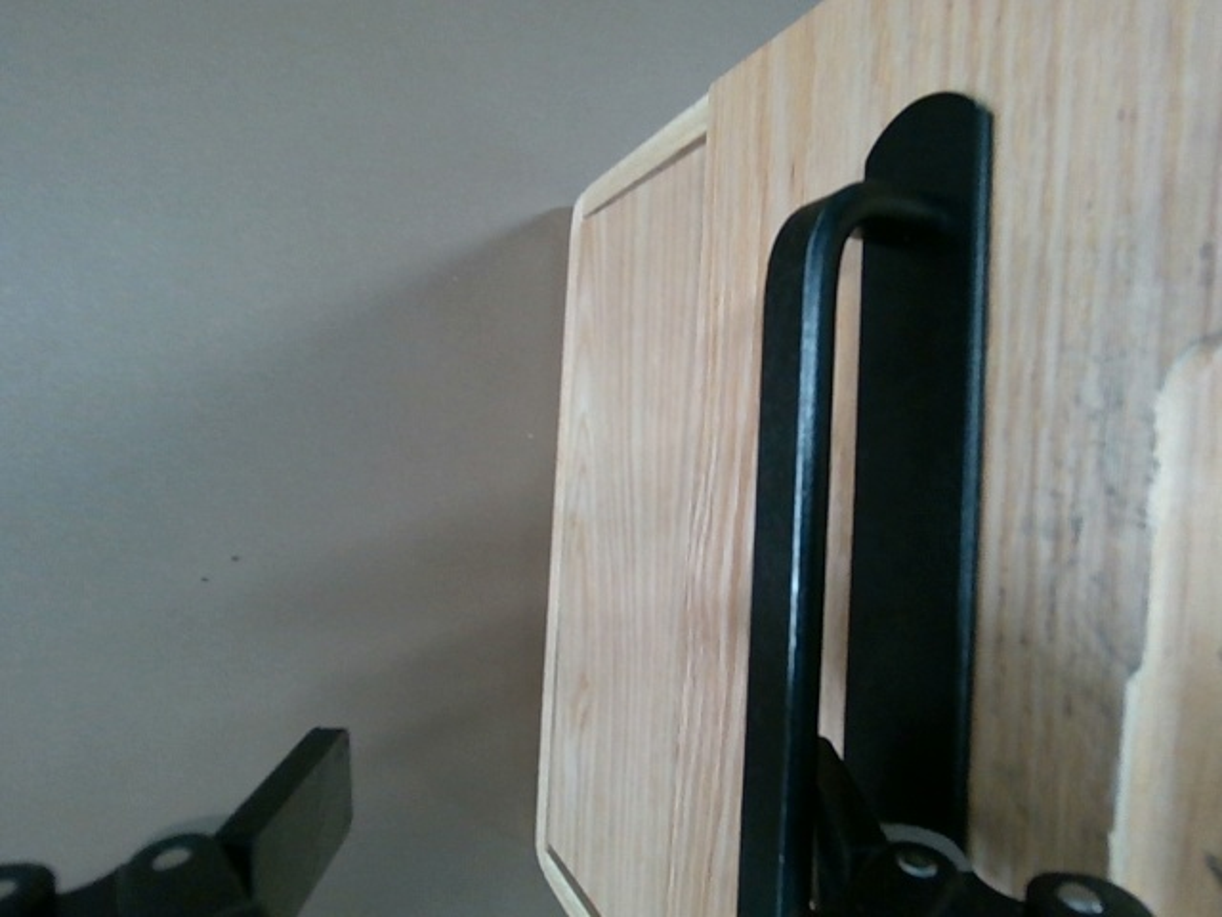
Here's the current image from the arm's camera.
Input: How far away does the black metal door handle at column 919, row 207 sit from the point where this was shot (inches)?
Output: 5.4 in
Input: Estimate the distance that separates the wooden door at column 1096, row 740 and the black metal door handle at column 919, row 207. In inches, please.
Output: 3.8 in
